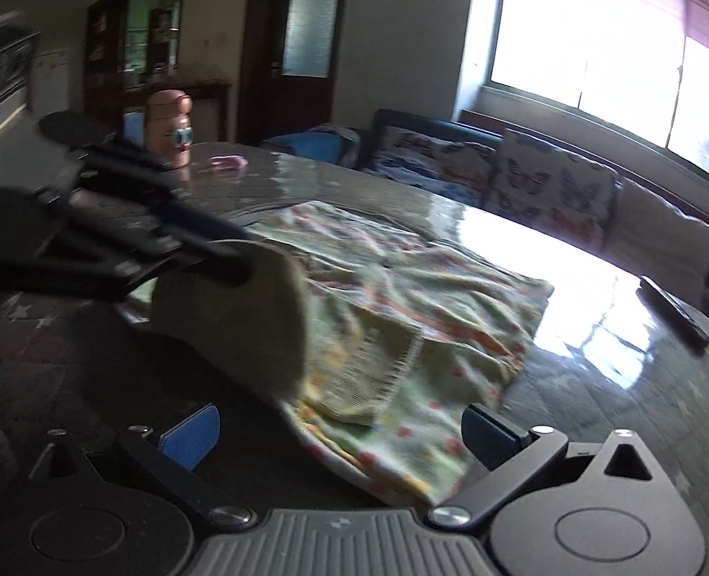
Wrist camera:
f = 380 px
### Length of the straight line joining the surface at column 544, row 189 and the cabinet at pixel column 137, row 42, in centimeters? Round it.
472 centimeters.

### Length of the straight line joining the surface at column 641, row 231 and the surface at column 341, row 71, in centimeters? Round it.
194 centimeters.

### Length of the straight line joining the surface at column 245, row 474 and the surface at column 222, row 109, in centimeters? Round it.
309 centimeters.

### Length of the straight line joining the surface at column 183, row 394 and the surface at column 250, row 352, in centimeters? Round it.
6 centimeters.

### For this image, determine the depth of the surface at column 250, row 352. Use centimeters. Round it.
20 centimeters.

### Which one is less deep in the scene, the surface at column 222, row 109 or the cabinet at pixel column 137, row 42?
The surface at column 222, row 109.

